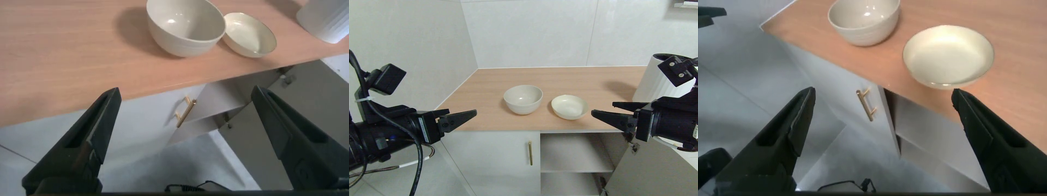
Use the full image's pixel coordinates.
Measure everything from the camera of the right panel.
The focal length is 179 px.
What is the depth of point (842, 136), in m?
1.112
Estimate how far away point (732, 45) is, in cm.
51.0
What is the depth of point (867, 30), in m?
0.306
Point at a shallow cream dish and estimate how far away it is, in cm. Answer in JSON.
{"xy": [949, 54], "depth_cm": 30.1}
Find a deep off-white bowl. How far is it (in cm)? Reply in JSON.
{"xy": [864, 19], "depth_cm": 39.6}
